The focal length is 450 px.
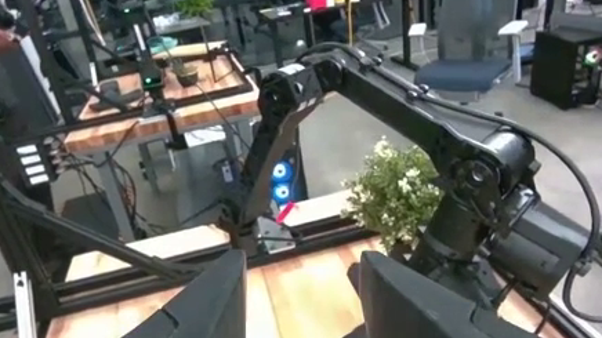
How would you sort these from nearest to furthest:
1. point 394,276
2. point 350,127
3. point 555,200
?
point 394,276, point 555,200, point 350,127

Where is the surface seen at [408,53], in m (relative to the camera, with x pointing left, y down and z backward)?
(-1.143, -1.244, -5.008)

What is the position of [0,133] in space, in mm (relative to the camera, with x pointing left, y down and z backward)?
(1182, -142, -1694)

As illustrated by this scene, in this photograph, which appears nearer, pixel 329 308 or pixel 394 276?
pixel 394 276

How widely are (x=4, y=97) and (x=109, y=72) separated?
0.860 metres

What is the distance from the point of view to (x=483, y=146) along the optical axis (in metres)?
0.406

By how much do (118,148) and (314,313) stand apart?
49.17 inches

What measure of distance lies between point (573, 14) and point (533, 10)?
0.522m

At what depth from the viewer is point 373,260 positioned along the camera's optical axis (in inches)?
3.99

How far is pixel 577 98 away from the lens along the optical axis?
138.79 inches

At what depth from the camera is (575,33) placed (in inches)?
138.74

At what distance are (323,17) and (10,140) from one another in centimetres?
385.4

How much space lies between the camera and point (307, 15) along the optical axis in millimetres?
4620

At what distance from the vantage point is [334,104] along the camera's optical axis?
14.109 feet

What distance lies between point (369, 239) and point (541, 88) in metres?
3.472

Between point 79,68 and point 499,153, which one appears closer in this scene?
point 499,153

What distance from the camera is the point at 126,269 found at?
0.816 m

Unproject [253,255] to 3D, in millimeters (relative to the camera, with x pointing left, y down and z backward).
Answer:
(87, 158, -804)

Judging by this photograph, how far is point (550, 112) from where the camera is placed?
11.590ft

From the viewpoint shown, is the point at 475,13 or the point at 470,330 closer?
the point at 470,330

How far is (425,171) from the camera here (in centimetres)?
63.6

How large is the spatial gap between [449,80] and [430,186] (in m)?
2.629

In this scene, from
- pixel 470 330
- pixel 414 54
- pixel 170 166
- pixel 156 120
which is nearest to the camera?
pixel 470 330
